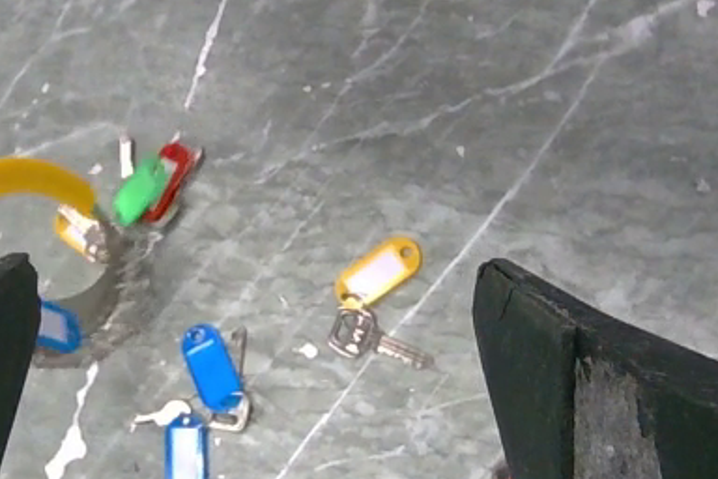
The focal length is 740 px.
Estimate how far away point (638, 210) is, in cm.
35.6
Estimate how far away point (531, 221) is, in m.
0.369
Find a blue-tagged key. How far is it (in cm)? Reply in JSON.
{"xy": [187, 431], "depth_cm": 38.7}
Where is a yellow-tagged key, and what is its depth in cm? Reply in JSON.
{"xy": [395, 259], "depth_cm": 38.0}
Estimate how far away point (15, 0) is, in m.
0.495
